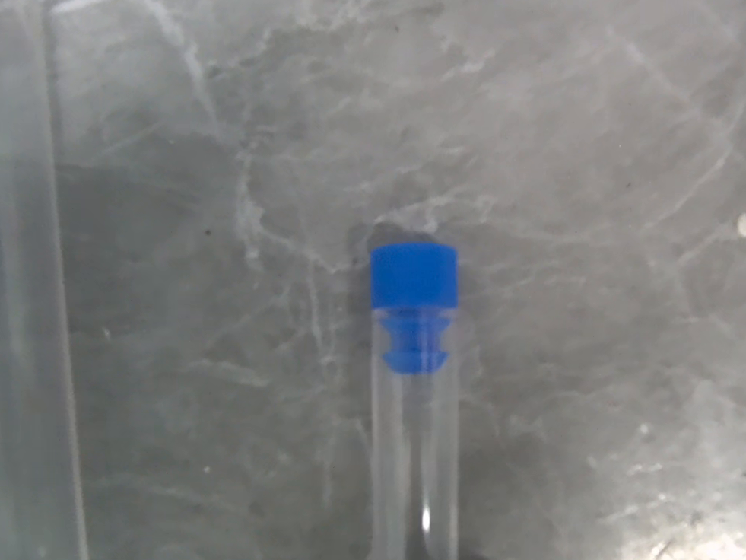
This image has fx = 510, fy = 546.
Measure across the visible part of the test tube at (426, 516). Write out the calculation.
True size: about 1.6 cm
Edges: (373, 517), (456, 516)
Size in pixels = sqrt((456 - 373)^2 + (517 - 516)^2) = 83 px
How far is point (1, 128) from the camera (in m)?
0.101
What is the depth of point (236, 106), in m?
0.098
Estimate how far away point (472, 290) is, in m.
0.096
